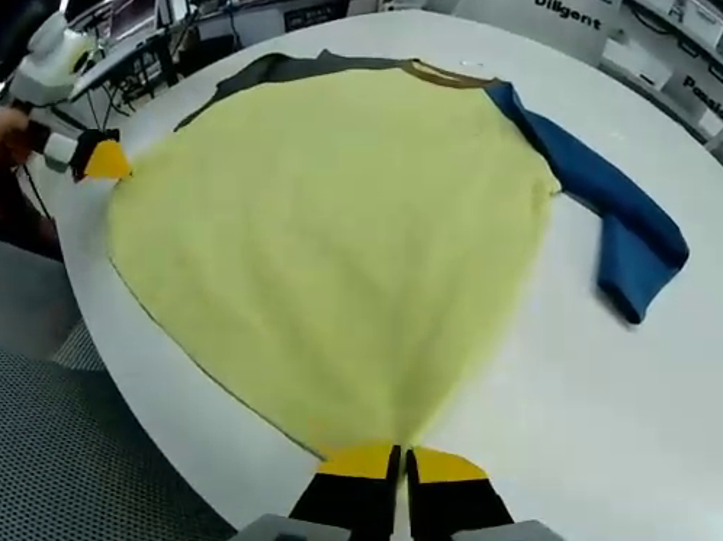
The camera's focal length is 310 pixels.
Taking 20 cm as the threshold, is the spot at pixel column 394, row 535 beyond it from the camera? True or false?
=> false
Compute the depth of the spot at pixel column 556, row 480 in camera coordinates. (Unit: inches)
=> Around 4.1 in.
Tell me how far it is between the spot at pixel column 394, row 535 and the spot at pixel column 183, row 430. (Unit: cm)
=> Around 12.1 cm, point to point.
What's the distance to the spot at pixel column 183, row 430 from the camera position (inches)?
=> The spot at pixel column 183, row 430 sits about 5.1 in away.
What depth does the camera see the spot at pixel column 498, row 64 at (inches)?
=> Somewhere near 16.3 in.
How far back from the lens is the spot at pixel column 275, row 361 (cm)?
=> The depth is 14.9 cm.
